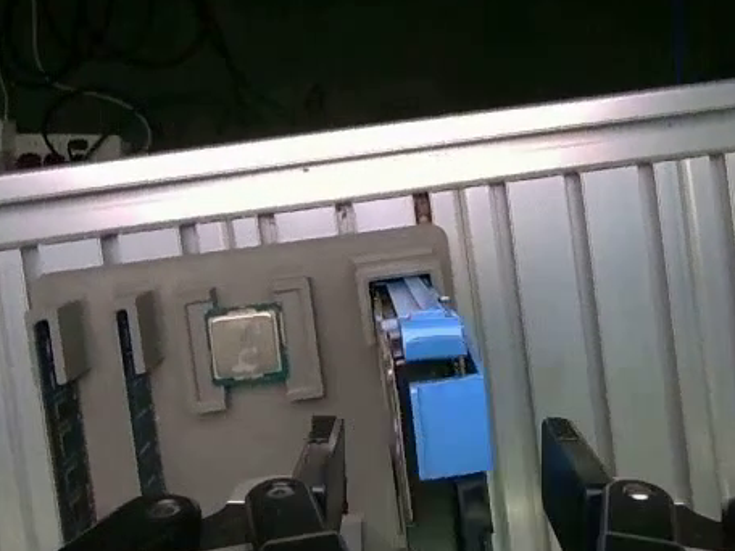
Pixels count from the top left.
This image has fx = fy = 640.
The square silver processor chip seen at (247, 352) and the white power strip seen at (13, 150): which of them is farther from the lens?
white power strip
